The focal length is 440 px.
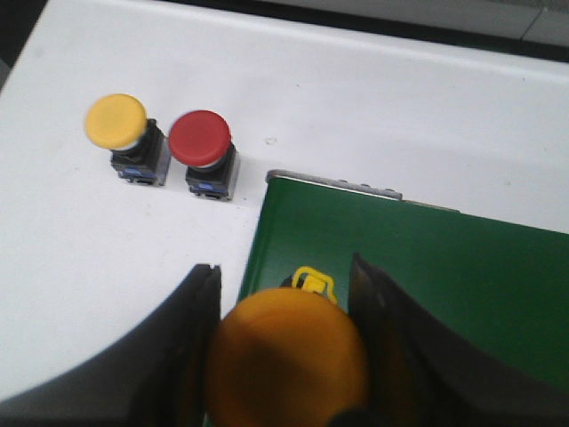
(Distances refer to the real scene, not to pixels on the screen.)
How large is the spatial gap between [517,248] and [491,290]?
29mm

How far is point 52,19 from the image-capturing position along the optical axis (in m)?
0.39

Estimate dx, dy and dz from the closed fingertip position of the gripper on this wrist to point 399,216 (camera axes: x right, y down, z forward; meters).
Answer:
(0.066, -0.021, 0.135)

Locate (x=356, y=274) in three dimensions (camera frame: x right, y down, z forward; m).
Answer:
(0.018, 0.020, 0.113)

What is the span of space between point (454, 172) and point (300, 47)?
0.16m

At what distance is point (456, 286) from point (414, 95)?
17.4 centimetres

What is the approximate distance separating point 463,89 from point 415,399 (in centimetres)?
33.1

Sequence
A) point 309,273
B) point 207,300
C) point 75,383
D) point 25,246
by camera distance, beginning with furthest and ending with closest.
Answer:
1. point 25,246
2. point 309,273
3. point 207,300
4. point 75,383

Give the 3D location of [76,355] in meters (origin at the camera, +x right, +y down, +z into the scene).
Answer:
(-0.139, 0.106, 0.295)

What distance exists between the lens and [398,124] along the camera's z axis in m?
0.35

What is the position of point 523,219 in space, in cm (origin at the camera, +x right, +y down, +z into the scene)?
(17.1, 1.7, 31.8)

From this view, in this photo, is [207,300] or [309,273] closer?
[207,300]

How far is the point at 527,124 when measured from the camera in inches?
13.51

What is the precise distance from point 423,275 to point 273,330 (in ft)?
0.54

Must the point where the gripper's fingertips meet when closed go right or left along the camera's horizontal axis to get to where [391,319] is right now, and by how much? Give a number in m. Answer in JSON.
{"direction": "right", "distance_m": 0.021}

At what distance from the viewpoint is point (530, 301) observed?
0.23m

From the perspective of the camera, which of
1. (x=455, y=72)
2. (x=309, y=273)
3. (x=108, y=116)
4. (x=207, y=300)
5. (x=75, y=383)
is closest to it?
(x=75, y=383)

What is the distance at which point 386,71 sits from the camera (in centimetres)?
36.3

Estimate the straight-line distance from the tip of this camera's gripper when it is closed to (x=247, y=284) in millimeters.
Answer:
130

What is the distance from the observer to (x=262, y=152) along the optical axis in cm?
34.1

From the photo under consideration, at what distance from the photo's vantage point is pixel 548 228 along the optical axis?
0.32m

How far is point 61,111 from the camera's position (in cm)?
35.8

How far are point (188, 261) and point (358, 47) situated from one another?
8.82 inches

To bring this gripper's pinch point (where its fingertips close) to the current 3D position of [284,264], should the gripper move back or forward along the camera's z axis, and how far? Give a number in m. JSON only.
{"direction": "forward", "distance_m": 0.129}

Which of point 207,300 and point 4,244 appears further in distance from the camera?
point 4,244

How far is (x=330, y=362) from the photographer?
0.10 m

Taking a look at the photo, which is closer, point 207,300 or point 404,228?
point 207,300
